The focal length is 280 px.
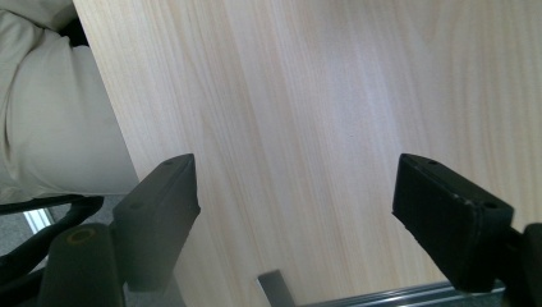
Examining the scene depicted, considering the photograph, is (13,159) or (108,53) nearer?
(108,53)

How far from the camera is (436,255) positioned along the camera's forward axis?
7.9 cm

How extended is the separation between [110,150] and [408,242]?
30.2 cm

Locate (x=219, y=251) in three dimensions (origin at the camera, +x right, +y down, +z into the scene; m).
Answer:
(-0.045, 0.085, 0.241)

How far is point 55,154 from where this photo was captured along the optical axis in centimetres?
29.8

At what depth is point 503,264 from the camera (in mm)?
65

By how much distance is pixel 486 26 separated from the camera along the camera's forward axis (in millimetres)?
185

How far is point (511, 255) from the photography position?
0.06 metres

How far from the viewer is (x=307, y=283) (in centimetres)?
24.2

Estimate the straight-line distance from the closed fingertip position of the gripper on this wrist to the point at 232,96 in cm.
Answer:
11.6

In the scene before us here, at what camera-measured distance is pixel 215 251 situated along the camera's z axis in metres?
0.24

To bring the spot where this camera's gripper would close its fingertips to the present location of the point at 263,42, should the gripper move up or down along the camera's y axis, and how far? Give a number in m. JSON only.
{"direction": "up", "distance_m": 0.086}

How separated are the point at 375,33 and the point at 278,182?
12.9 cm

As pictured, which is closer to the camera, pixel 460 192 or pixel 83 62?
pixel 460 192

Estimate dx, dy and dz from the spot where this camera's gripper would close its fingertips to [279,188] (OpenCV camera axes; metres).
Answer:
(-0.002, 0.022, 0.111)

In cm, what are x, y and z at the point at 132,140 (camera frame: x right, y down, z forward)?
(-11.2, -1.1, 22.3)

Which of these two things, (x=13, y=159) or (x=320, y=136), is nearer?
(x=320, y=136)

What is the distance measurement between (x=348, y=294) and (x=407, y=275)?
0.05m

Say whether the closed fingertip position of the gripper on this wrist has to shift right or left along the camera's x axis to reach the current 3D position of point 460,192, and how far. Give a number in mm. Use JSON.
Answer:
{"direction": "right", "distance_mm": 40}

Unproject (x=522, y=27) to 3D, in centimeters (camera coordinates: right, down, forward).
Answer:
(16.7, -8.4, 18.4)

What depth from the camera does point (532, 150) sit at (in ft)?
0.66

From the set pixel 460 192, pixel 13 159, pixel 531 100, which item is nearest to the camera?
pixel 460 192

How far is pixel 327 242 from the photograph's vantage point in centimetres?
23.1

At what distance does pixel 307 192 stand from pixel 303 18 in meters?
0.13

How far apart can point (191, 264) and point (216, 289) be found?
3.3 centimetres

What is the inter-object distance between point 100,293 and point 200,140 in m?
0.18

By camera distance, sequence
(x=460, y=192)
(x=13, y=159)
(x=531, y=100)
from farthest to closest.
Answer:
(x=13, y=159) > (x=531, y=100) > (x=460, y=192)
